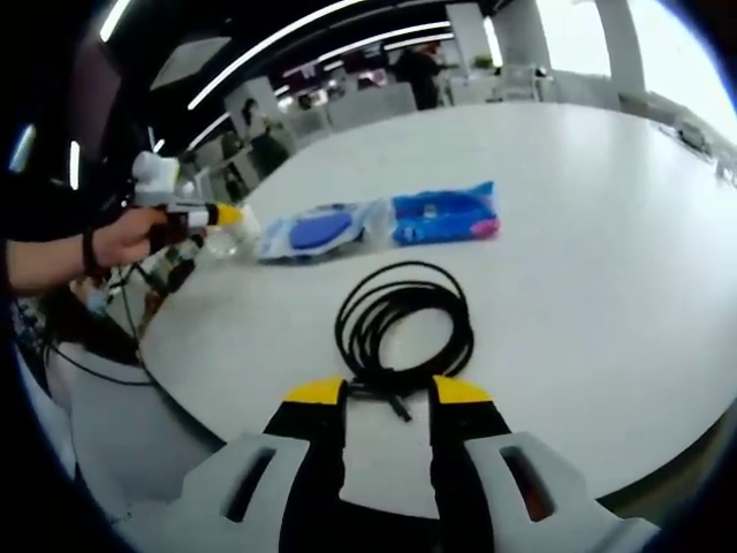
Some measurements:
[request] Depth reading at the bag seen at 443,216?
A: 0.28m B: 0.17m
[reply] A
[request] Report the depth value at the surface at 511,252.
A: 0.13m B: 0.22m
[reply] B
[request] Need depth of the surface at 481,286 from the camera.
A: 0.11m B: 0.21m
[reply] B
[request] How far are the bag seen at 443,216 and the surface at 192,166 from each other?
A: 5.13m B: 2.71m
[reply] A
